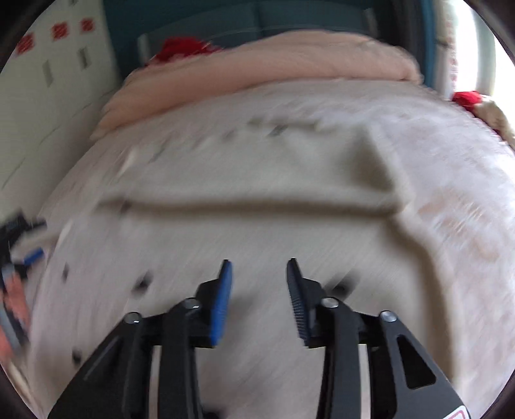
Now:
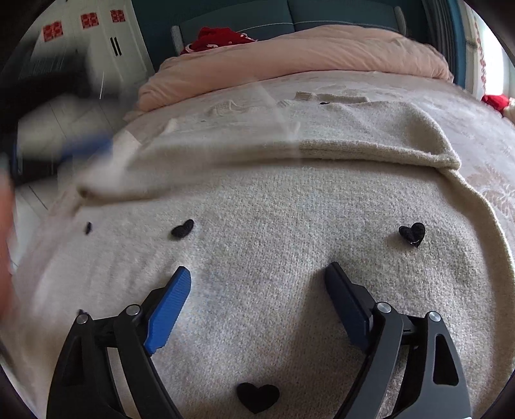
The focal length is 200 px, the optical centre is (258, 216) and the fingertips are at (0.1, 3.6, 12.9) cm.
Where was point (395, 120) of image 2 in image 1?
[343, 153]
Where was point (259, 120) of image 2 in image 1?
[209, 158]
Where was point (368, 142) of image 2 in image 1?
[308, 192]
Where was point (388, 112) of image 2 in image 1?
[338, 144]
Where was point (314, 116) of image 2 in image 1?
[262, 153]
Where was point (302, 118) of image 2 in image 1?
[250, 156]
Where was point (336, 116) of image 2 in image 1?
[283, 152]
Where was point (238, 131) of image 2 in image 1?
[189, 172]
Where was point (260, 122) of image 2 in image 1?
[209, 163]
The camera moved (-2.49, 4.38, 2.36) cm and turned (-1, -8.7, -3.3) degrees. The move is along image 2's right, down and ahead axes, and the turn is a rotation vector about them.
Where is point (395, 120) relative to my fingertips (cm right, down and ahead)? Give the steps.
Same point in image 1: (343, 153)
Lens distortion: too large to triangulate
Depth by eye ~ 19.0 cm
Right of the camera ~ 17.6 cm
Down from the camera ~ -12.5 cm
From the fingertips = (right, down, depth) - fingertips = (17.6, -12.5, 19.0) - (0.1, 3.6, 12.9) = (17.5, -16.1, 6.1) cm
Between the fingers? no
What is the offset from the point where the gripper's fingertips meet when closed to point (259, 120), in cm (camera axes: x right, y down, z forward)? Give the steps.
Same point in image 1: (209, 158)
Lens distortion: too large to triangulate
Depth by eye ~ 26.4 cm
Right of the camera ~ 0.2 cm
Down from the camera ~ -13.9 cm
From the fingertips = (right, down, depth) - fingertips = (0.2, -13.9, 26.4) - (0.1, 3.6, 12.9) = (0.1, -17.5, 13.5) cm
Between the fingers? no
